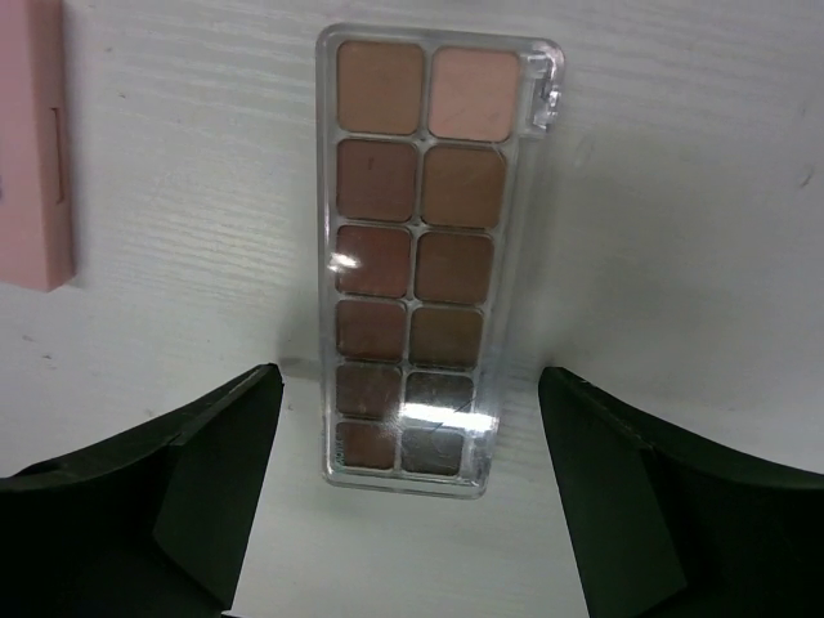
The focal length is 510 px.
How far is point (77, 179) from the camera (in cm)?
13.0
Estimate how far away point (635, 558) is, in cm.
8.6
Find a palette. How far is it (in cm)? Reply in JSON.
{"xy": [435, 119], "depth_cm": 11.7}
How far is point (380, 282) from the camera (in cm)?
13.5
